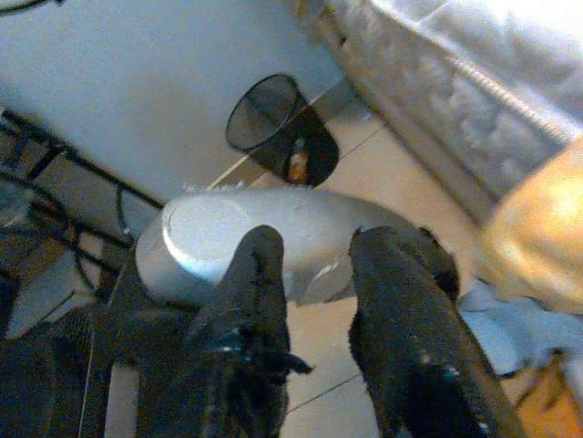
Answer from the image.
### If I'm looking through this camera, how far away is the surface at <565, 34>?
The surface at <565, 34> is at a depth of 8.5 in.

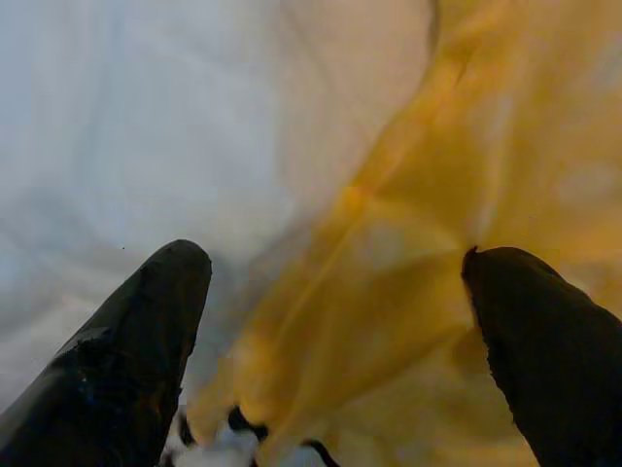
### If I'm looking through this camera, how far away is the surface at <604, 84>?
The surface at <604, 84> is at a depth of 3.4 in.

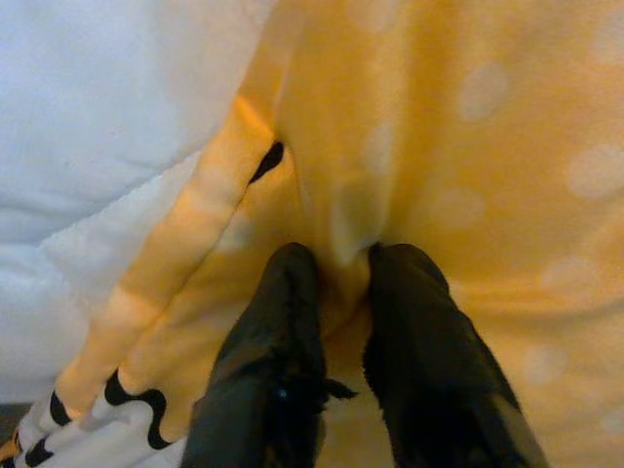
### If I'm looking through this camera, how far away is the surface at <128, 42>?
The surface at <128, 42> is at a depth of 3.7 in.

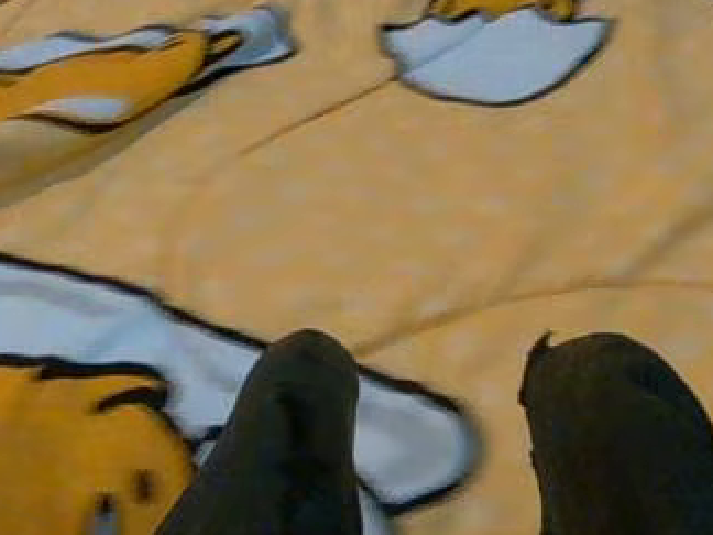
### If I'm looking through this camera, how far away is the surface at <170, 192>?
The surface at <170, 192> is at a depth of 16.1 in.

